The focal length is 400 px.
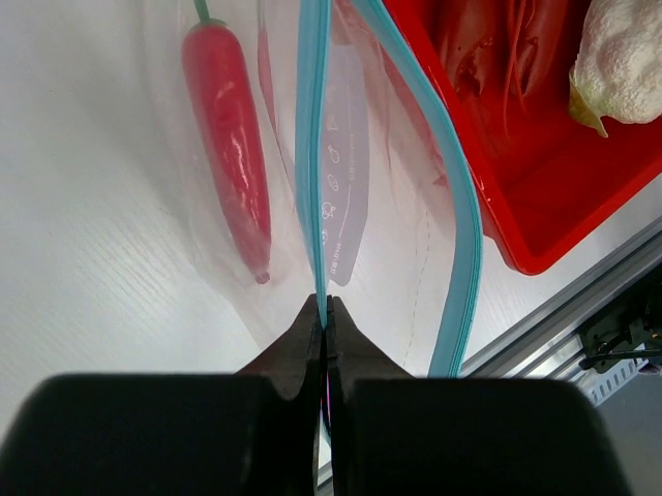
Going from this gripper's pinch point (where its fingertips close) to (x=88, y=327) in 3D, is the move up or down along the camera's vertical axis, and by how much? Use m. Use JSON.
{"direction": "down", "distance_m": 0.032}

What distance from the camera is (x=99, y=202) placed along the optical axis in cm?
25.3

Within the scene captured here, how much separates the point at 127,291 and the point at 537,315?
0.37 metres

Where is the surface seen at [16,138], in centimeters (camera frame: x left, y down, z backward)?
(18.3, -6.5, -23.1)

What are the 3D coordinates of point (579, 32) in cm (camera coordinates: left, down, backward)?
(-19.8, -17.6, -32.0)

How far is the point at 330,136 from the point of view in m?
0.28

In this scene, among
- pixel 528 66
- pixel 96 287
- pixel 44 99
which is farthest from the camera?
pixel 528 66

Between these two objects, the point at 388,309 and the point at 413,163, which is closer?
the point at 413,163

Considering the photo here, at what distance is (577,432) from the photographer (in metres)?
0.03

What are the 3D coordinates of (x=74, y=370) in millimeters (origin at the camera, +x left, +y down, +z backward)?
(178, 82, -275)

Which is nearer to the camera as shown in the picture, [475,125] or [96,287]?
[96,287]

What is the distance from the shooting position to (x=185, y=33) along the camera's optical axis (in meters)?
0.24

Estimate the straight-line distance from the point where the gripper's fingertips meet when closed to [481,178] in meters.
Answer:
0.15

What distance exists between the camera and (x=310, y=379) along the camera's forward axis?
0.07 m

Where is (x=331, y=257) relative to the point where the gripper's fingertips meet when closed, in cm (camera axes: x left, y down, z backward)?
(-0.1, -1.5, -15.7)

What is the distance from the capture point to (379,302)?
0.34 metres

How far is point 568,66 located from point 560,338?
26.0 cm

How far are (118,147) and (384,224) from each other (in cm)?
19.2

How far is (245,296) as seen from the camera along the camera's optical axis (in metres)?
0.30

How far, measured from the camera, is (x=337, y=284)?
31.9cm

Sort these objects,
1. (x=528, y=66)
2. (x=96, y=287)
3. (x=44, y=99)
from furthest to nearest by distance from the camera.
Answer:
1. (x=528, y=66)
2. (x=96, y=287)
3. (x=44, y=99)

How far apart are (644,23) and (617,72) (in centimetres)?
3.0

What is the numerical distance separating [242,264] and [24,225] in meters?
0.13

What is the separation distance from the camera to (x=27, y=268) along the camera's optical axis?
25.0 centimetres

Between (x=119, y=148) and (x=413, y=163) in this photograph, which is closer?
(x=119, y=148)

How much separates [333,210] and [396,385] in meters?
0.27

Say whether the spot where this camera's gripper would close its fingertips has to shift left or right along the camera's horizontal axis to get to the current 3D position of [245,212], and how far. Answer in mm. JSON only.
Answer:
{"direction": "left", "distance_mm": 55}
